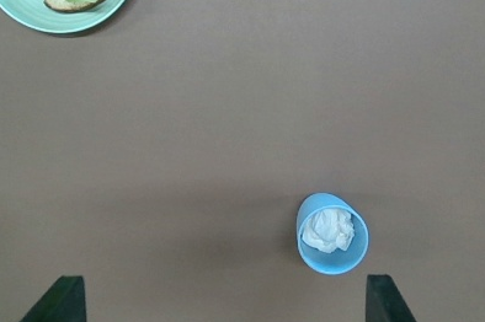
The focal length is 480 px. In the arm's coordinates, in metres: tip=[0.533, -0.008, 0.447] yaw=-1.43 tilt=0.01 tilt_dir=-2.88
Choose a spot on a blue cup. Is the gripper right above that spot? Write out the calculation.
Blue cup: pixel (340, 261)
Where the gripper would land: (249, 121)
Offset right in the picture: about 0.101 m
Offset up in the picture: about -0.154 m
Picture right, in the arm's axes = (cos(yaw), sin(yaw)) = (cos(-1.43), sin(-1.43)) = (0.140, -0.990)
Picture up, in the arm's axes = (-sin(yaw), cos(yaw)) = (0.990, 0.140)
Move = offset right * picture right + offset up * picture up = 0.101 * (0.140, -0.990) + (-0.154) * (0.990, 0.140) = (-0.138, -0.122) m
Goal = tip + move = (0.533, -0.008) + (-0.138, -0.122) = (0.395, -0.130) m
Distance to move = sqrt((-0.138)^2 + (-0.122)^2) = 0.184 m
Lined up (within 0.02 m)? 0.184 >= 0.02, so no
